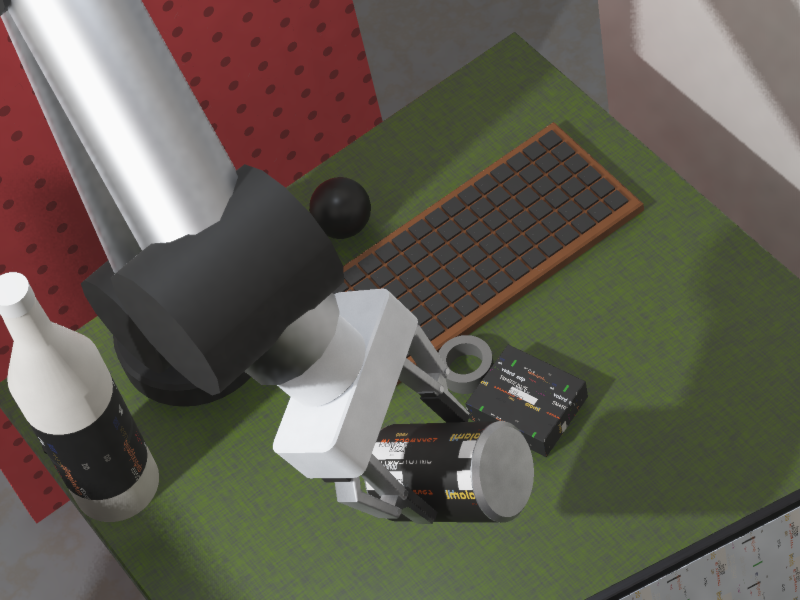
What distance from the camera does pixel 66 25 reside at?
4.196 ft

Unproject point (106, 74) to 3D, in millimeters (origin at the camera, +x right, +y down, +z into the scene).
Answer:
(-189, -145, 1277)

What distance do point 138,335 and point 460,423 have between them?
343 millimetres

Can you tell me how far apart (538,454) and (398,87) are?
1.351 m

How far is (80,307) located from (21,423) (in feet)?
2.054

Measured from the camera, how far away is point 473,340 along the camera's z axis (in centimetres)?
172.6

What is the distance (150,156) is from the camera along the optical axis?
1.276 m

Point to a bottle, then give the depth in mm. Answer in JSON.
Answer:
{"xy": [75, 409], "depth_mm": 1556}

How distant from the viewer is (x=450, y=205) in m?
1.815

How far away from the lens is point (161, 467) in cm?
172.4

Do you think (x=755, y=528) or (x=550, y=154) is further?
(x=550, y=154)

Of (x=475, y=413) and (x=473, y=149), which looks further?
(x=473, y=149)

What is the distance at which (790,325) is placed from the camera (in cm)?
170.9

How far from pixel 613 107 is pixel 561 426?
0.578 meters

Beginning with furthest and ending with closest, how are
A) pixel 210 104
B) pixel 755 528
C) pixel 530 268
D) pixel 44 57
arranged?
pixel 210 104 → pixel 530 268 → pixel 755 528 → pixel 44 57

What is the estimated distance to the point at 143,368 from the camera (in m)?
1.743

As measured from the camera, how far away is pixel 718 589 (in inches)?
55.98

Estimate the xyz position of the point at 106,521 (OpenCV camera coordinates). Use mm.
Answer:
(-252, 190, 1701)

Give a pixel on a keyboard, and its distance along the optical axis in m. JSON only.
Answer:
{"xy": [496, 236], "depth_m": 1.792}
